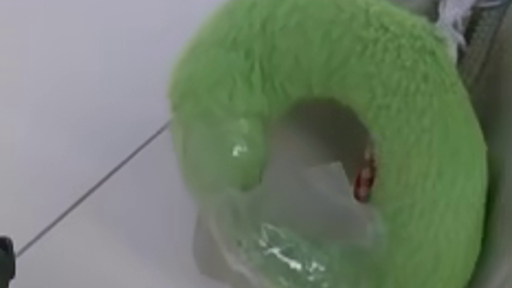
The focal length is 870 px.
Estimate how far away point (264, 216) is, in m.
0.177
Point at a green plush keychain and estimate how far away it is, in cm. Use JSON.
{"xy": [297, 40], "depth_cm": 16.4}
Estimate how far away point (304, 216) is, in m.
0.178
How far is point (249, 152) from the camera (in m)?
0.171
